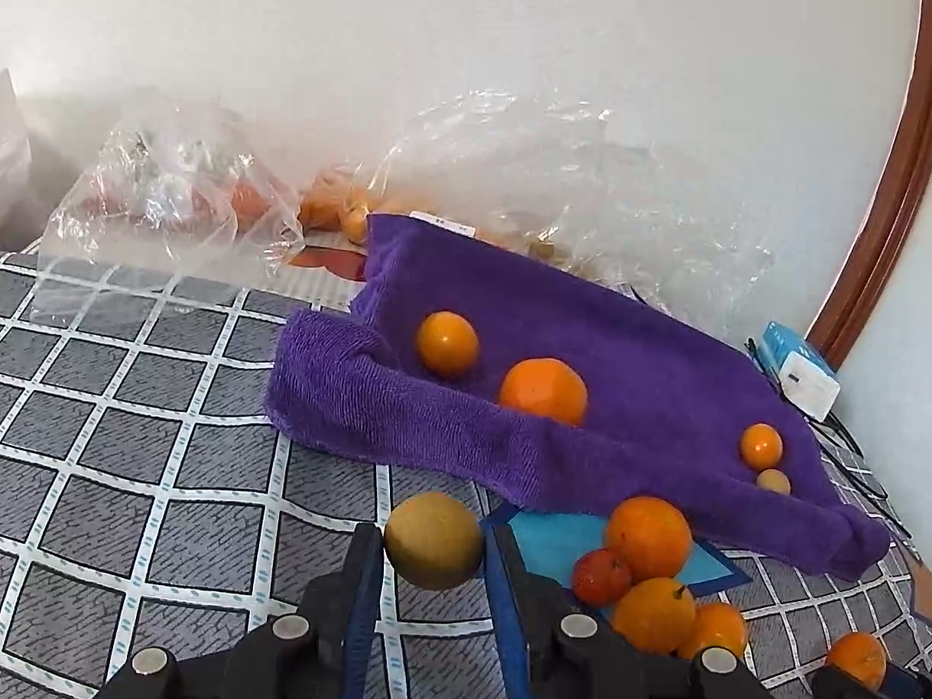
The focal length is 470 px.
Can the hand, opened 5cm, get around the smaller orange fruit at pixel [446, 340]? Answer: yes
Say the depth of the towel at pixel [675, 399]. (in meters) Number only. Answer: 0.319
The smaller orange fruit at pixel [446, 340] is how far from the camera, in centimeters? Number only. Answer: 23.2
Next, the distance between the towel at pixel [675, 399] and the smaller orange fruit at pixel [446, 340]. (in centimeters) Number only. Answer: 19.7
